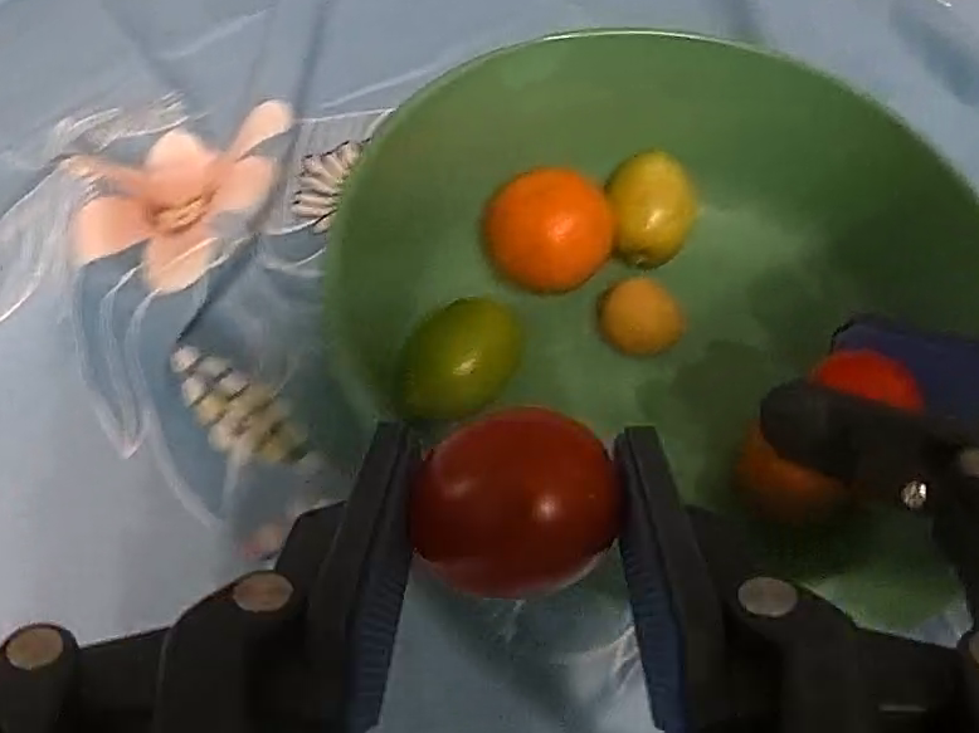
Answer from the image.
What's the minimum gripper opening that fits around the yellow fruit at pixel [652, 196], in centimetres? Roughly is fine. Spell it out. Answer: Three centimetres
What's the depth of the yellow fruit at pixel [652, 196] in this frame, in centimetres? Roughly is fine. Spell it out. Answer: Twenty-eight centimetres
